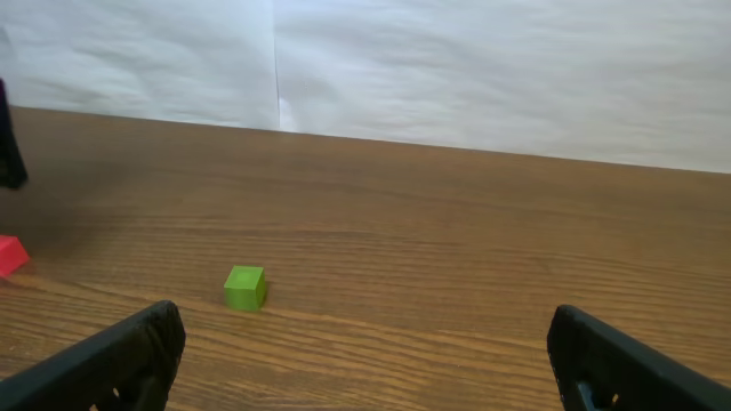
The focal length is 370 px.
For the spot at pixel (40, 354) and the spot at pixel (58, 45), whose distance to the camera is larger?
A: the spot at pixel (40, 354)
B: the spot at pixel (58, 45)
Answer: B: the spot at pixel (58, 45)
Depth reading at the white backdrop seen at (480, 69)?
A: 21.8 in
B: 37.9 in
C: 66.0 in
Answer: A: 21.8 in
distance camera the spot at pixel (315, 63)
A: 22.8 in
B: 40.0 in
C: 13.0 in
Answer: A: 22.8 in
camera distance: the spot at pixel (167, 199) less than the green cube seen at (246, 287)?
A: No
B: Yes
Answer: A: No
From the camera's point of view, how much farther is the spot at pixel (511, 78) than the spot at pixel (393, 361)?
A: 10.7 in
B: 18.4 in
Answer: A: 10.7 in
Straight-line distance, the white backdrop seen at (480, 69) to the green cube seen at (246, 287)?
A: 8.2 in
B: 18.0 in
Answer: B: 18.0 in
